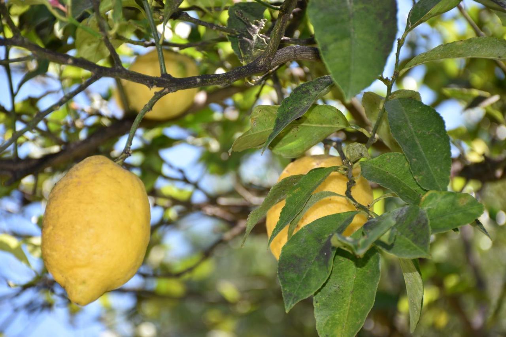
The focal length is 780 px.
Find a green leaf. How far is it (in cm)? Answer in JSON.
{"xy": [293, 131], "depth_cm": 54.5}
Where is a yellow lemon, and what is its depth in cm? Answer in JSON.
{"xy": [95, 228], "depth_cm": 48.9}
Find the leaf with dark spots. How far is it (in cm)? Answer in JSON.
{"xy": [309, 257], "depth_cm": 44.9}
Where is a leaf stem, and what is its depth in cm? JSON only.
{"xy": [388, 90], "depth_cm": 49.7}
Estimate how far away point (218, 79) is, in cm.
48.2
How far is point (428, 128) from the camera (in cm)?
46.8
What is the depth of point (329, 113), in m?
0.532
